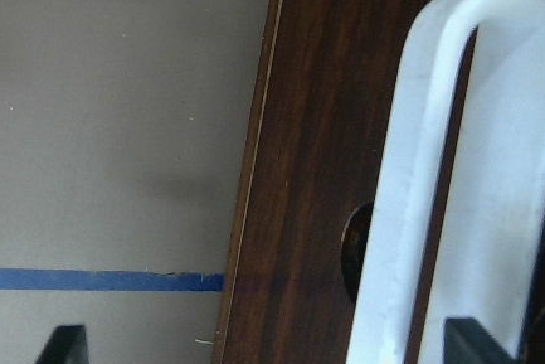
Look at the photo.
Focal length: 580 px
the white handle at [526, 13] left-right relation to gripper: Right
